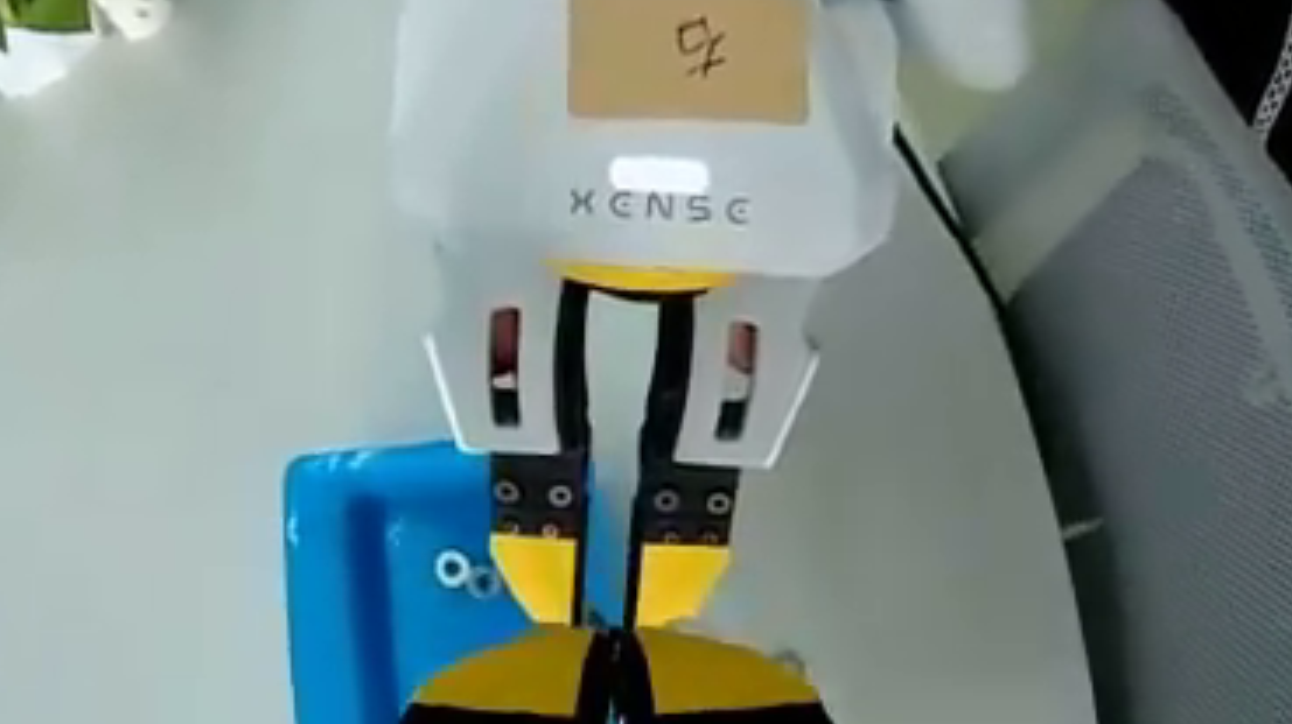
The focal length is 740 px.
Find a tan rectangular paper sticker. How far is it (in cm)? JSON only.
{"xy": [660, 47], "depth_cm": 7.3}
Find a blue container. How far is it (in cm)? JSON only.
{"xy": [372, 519], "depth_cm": 30.3}
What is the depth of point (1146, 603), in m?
0.26
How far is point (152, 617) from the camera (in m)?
0.28
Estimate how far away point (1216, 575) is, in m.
0.23
